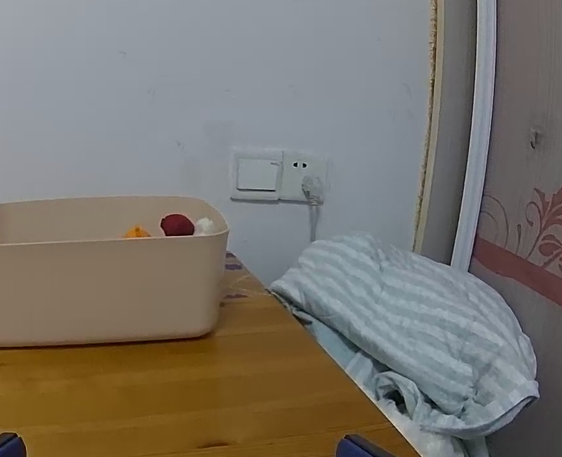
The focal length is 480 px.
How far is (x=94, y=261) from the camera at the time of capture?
415mm

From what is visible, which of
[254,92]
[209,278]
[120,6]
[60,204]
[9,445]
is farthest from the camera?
[254,92]

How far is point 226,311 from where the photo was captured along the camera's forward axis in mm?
577

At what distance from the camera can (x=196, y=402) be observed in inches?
15.15

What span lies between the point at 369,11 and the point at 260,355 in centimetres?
63.7

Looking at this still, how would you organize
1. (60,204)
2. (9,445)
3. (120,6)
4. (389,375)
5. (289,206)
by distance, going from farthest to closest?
(289,206), (120,6), (60,204), (389,375), (9,445)

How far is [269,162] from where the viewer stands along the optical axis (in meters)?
0.796

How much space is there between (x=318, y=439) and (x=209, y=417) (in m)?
0.090

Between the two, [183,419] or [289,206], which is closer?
[183,419]

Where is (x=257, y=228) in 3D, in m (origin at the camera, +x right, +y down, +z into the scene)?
(-0.038, 0.000, 0.821)

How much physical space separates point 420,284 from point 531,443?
1.187ft

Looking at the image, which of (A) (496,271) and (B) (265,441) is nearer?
(B) (265,441)

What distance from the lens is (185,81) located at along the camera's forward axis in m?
0.716

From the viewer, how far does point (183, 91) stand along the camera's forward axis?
0.718 m

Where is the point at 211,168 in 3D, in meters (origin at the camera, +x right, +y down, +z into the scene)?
(-0.107, -0.096, 0.765)

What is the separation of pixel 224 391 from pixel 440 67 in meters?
0.732

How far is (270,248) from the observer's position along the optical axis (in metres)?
0.839

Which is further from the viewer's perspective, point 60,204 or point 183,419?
point 60,204

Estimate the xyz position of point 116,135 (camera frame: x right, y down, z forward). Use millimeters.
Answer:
(-239, -146, 695)

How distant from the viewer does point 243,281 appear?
67.5cm

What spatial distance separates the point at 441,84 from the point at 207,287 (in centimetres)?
64.3

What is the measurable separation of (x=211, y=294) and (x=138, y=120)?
35.2 centimetres

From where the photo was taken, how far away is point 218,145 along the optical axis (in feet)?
2.498
